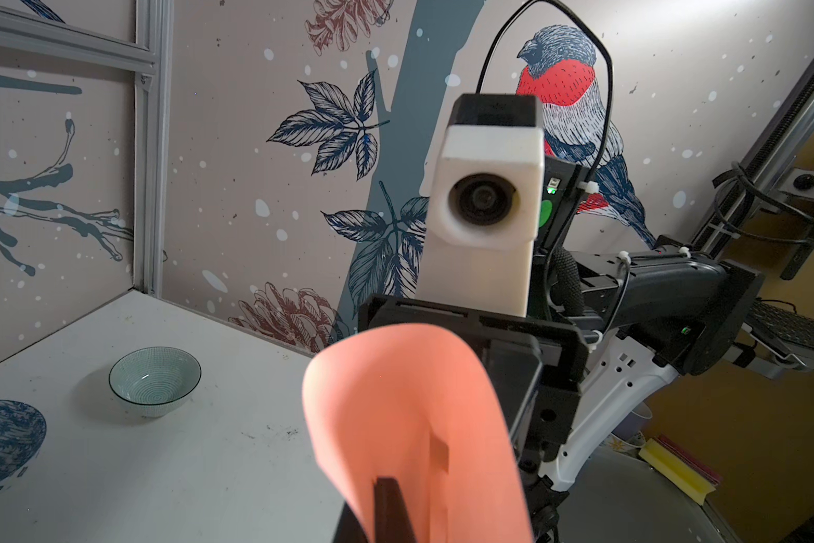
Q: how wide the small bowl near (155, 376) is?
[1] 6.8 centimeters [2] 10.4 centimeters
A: 2
